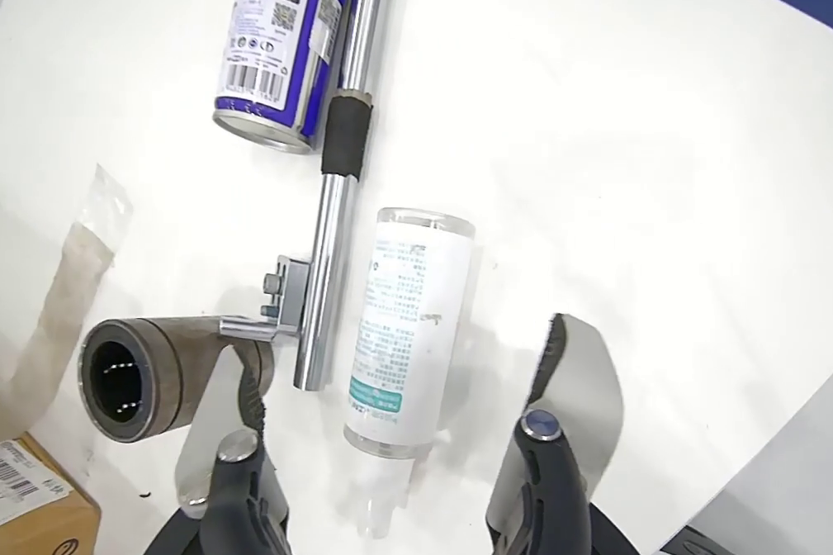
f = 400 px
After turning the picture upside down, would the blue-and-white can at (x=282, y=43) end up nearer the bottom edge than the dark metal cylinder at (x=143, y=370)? yes
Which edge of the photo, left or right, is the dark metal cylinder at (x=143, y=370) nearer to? left
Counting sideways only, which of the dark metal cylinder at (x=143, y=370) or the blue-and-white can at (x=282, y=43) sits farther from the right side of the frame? the dark metal cylinder
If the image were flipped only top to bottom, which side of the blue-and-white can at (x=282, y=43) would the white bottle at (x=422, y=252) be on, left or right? right
